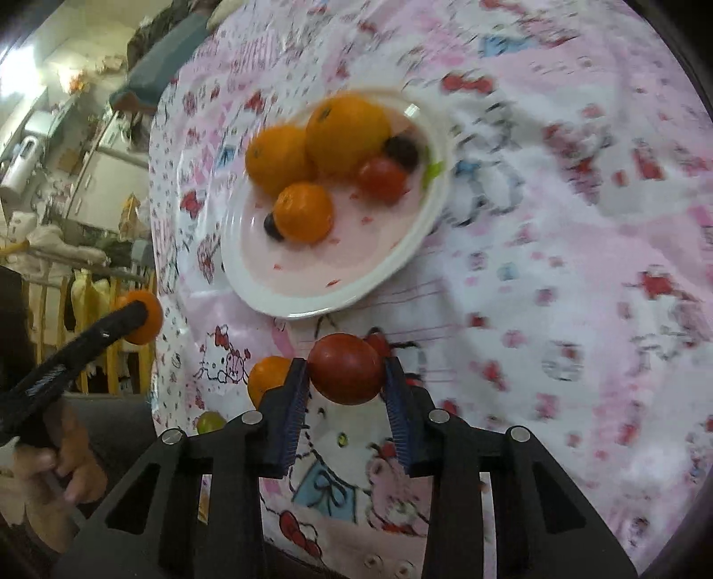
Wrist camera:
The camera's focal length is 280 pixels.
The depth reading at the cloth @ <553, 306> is 9.8cm.
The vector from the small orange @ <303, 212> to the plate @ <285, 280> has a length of 5.2cm.
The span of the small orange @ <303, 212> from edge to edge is 4.2cm.
